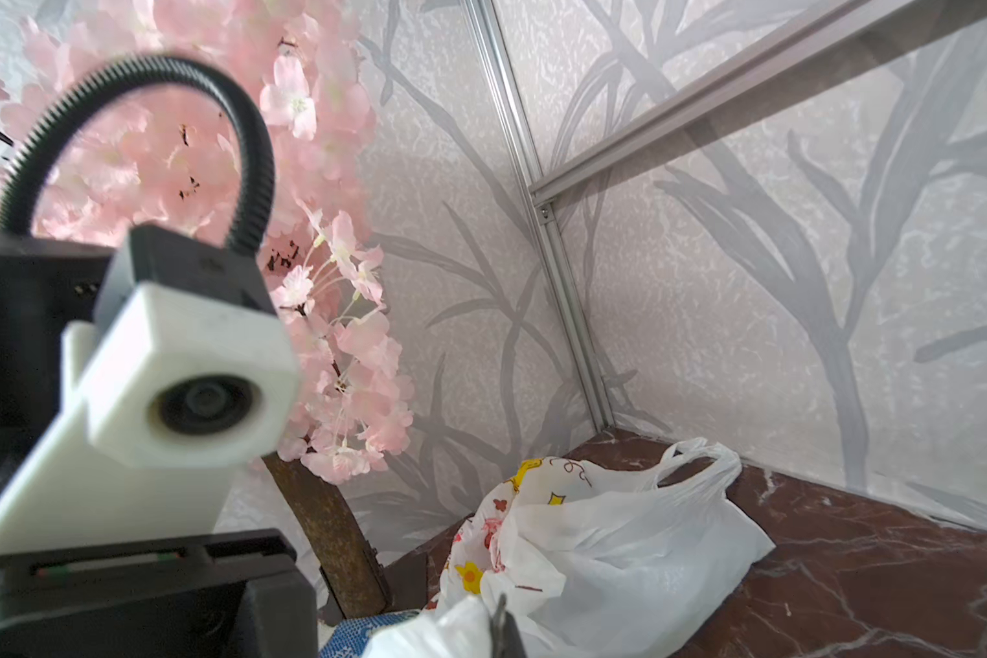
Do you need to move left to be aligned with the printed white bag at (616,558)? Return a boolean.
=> False
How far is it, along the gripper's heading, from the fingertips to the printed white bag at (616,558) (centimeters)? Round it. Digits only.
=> 25
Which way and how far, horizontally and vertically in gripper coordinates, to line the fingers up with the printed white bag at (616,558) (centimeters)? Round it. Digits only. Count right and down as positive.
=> (13, 25)
